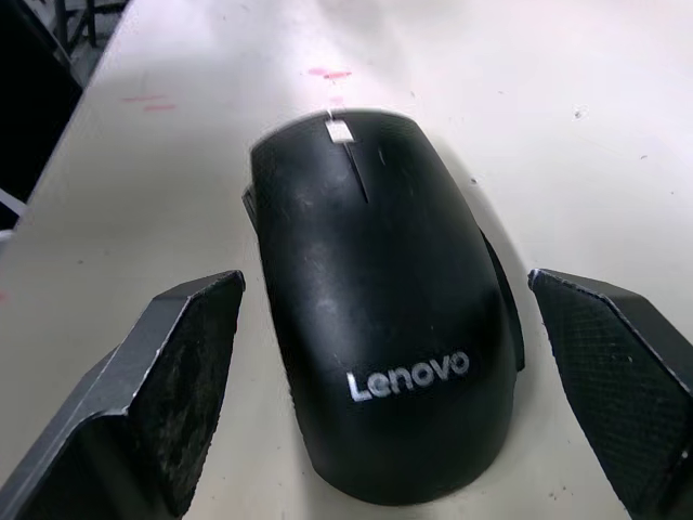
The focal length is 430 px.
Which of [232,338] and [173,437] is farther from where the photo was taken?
[232,338]

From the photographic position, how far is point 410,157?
125 millimetres

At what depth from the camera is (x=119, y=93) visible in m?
0.204

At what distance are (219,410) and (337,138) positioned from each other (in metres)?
0.082

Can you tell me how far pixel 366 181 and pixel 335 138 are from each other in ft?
0.068

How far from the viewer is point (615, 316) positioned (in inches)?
2.74

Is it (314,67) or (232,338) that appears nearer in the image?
(232,338)

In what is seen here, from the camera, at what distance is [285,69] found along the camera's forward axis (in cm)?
20.6

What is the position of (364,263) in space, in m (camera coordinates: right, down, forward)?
(0.004, 0.002, 0.101)

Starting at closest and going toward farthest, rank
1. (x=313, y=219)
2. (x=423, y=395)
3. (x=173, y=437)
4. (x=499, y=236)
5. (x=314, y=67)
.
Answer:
1. (x=173, y=437)
2. (x=423, y=395)
3. (x=313, y=219)
4. (x=499, y=236)
5. (x=314, y=67)

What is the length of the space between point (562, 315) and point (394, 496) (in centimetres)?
5.3

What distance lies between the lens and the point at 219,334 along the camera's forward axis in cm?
8.6

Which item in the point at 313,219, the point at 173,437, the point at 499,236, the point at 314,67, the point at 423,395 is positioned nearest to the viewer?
the point at 173,437

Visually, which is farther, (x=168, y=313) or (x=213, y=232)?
(x=213, y=232)

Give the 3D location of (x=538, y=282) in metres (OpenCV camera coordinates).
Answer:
(0.046, 0.006, 0.100)

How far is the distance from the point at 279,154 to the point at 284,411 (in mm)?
74

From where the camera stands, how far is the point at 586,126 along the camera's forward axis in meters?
0.164

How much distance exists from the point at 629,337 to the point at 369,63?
17.8cm

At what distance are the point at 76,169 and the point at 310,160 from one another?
110mm

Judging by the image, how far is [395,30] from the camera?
22.4 centimetres

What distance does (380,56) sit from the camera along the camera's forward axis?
208 mm

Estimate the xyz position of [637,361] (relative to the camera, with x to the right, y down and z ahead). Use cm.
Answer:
(4.5, 1.6, 6.4)

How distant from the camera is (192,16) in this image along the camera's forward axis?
0.254 metres
